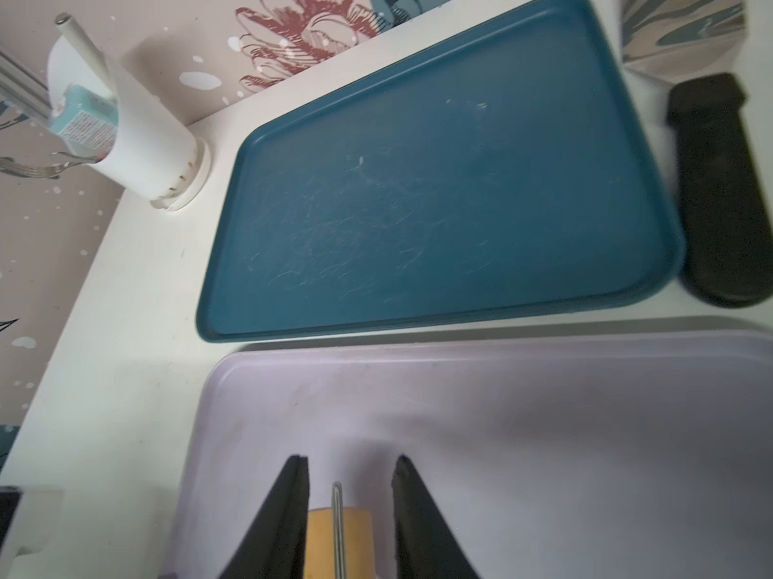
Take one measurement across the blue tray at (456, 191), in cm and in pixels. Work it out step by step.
Real size ≈ 39.0 cm
Opposite edges: (229, 188), (647, 146)
Size in the image = √((647 - 229)² + (188 - 146)²) = 420 px
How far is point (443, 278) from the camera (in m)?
0.24
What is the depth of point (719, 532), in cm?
13.8
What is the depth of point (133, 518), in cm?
29.1
